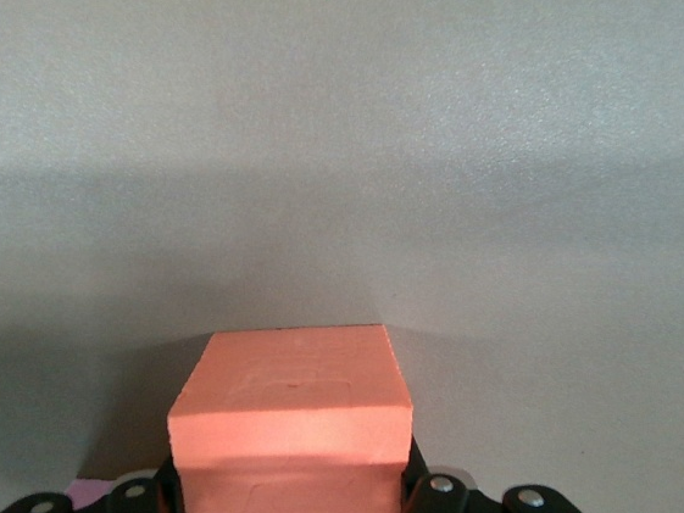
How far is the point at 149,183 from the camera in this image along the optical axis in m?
0.159

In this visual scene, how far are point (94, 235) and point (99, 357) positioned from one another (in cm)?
4.6

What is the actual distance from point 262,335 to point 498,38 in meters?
0.127

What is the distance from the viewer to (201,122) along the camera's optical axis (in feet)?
0.513

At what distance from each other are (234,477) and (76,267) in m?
0.097

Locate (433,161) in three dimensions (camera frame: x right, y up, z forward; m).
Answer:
(0.031, 0.032, 0.162)

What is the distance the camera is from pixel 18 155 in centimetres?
15.6

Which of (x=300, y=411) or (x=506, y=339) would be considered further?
(x=506, y=339)

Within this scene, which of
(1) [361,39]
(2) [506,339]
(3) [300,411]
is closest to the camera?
(3) [300,411]

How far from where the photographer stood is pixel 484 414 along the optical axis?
0.183 m

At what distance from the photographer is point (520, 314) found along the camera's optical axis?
175 millimetres

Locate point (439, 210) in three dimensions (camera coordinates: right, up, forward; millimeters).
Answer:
(34, 16, 166)

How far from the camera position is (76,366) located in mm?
171

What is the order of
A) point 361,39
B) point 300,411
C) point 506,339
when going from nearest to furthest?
point 300,411 < point 361,39 < point 506,339

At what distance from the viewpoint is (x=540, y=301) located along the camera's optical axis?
0.573 feet

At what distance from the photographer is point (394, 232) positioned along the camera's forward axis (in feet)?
0.545

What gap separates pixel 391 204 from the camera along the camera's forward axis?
16.4 centimetres

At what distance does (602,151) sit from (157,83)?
0.152 m

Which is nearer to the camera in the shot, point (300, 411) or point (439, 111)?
point (300, 411)

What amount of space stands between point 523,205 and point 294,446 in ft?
0.369

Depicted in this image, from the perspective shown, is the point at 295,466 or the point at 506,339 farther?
the point at 506,339

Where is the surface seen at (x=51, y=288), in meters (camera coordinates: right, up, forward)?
(-0.104, -0.011, 0.165)

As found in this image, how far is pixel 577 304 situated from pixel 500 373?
38mm
